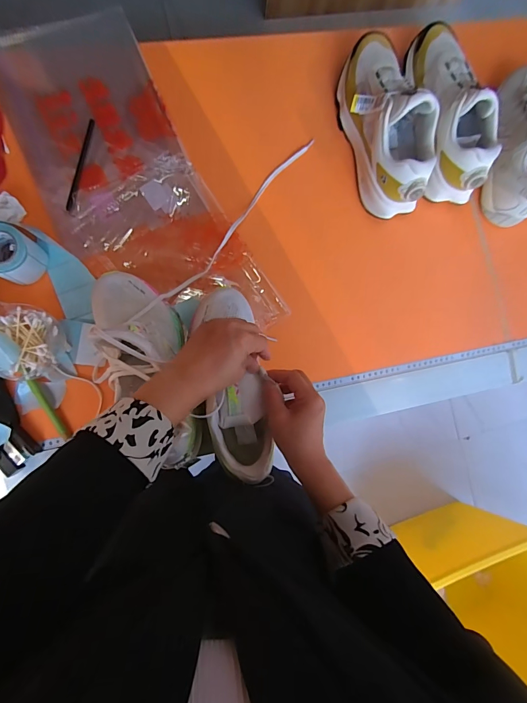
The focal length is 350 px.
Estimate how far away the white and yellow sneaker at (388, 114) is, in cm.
54.4
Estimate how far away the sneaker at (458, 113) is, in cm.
55.7
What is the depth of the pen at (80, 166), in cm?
52.9
